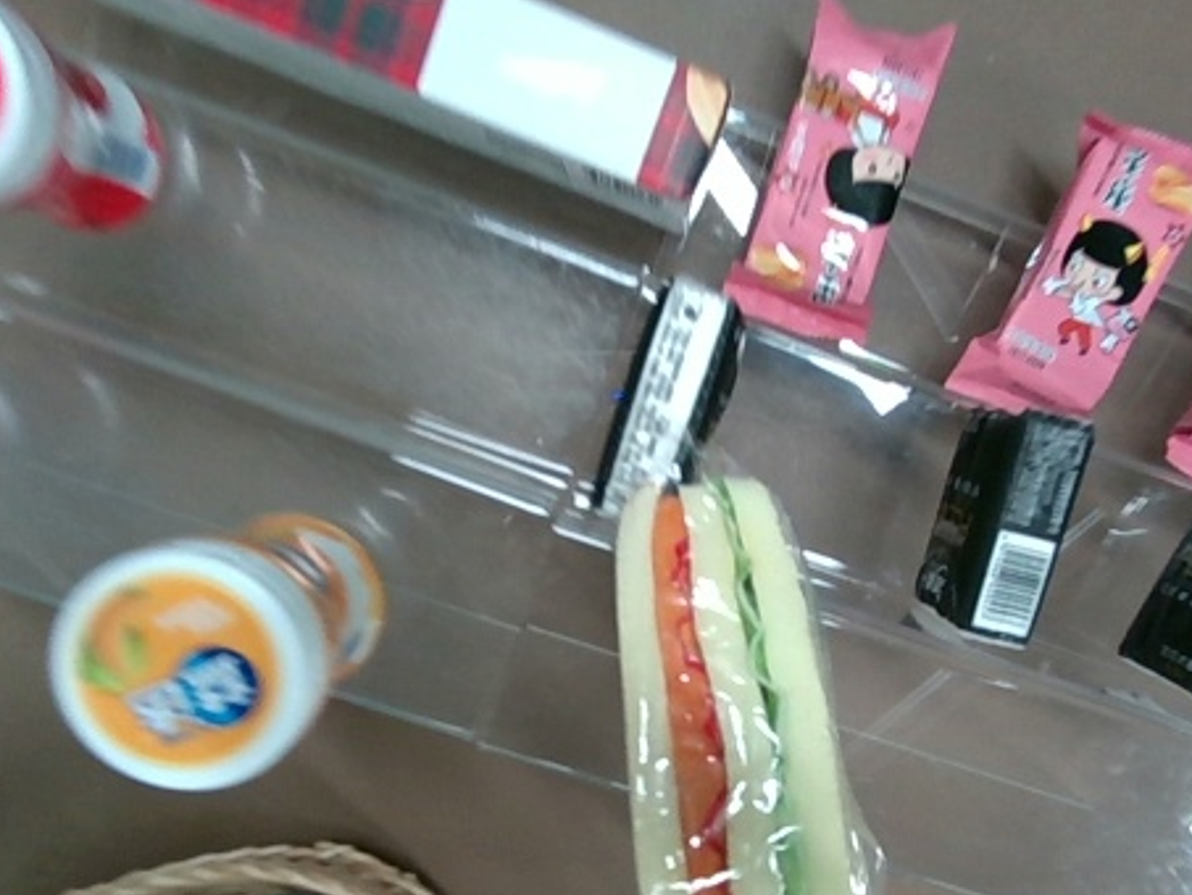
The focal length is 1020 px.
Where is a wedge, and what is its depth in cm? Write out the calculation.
Position in the image: (743, 777)
Endpoints: (627, 776), (842, 759)
Apparent span = √((842 - 627)² + (776 - 759)²) = 216 px
True span ≈ 5.4 cm
Depth = focal length · true span / apparent span = 1020 · 5.4 / 216 = 25.5 cm
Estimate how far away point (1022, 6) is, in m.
0.43
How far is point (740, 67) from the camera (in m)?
0.43
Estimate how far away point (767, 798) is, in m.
0.24
